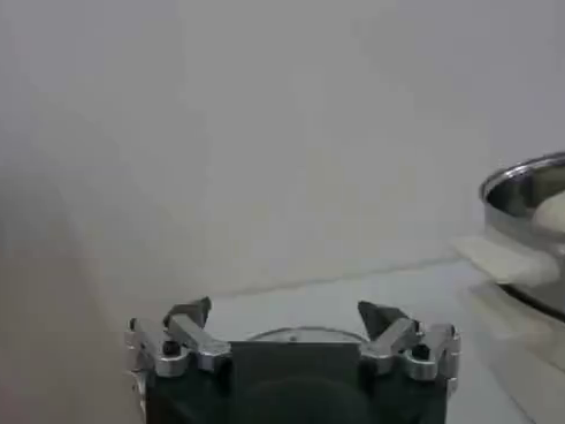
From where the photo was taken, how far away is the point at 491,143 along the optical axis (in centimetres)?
65.2

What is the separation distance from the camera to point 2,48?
0.623 meters

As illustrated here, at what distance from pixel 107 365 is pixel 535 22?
1.036 meters

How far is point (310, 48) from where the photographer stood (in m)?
0.611

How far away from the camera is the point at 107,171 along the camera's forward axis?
0.687m

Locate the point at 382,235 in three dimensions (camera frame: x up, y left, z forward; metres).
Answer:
(-0.044, -0.184, 0.710)

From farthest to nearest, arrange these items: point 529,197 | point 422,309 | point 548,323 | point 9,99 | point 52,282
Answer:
point 52,282
point 9,99
point 422,309
point 529,197
point 548,323

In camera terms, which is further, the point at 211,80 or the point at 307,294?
the point at 307,294

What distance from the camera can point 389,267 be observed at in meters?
0.729

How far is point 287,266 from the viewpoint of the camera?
0.739m

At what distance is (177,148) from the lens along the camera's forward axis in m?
0.670

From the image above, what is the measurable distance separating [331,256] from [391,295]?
0.133 meters

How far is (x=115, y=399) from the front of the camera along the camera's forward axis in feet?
2.831

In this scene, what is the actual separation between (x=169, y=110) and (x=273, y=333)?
16.34 inches

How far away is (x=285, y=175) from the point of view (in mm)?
681

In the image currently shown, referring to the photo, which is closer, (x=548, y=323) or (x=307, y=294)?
(x=548, y=323)

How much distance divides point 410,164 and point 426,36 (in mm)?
203

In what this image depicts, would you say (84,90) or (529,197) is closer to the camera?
(529,197)

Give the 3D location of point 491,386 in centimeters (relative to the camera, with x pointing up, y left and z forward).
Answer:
(-19.5, -23.4, 43.2)

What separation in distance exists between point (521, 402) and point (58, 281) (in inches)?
31.61

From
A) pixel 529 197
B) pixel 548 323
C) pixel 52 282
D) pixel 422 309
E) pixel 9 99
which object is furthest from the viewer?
pixel 52 282

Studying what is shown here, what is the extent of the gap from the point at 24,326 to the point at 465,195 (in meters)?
0.941

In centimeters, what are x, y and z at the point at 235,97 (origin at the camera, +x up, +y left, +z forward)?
(19.4, 8.1, 63.9)
